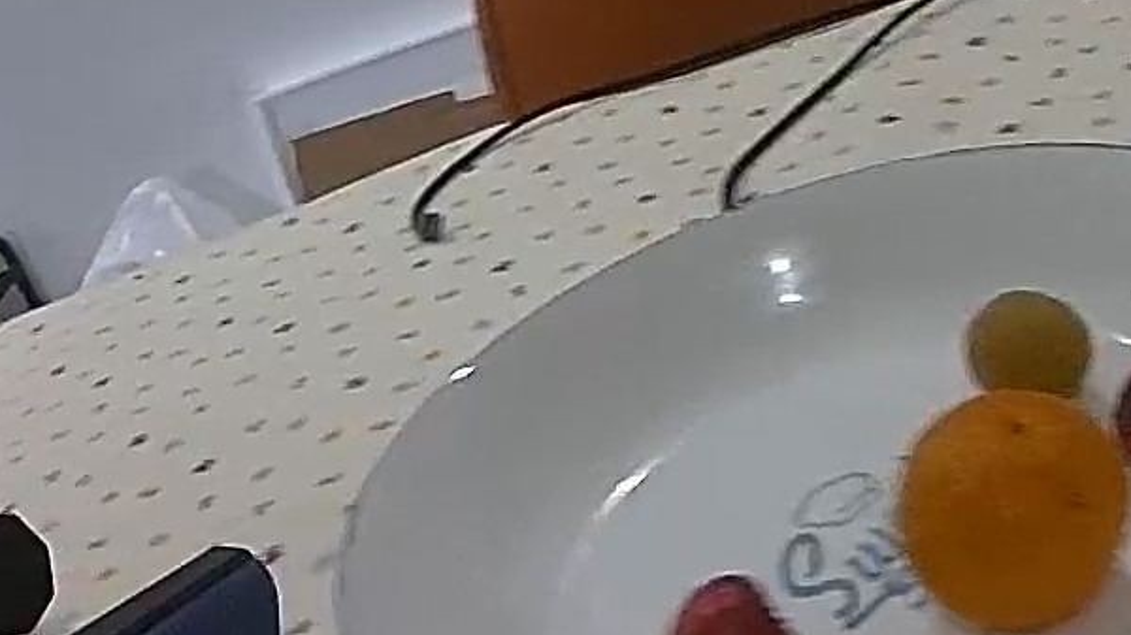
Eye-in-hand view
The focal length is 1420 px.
If the robot picked up the orange at 1018,483, would it need to carry it left or right to reach the white plate at 726,398?
left

Is the orange at 1018,483 less than 1 inch in width? (yes/no)
no

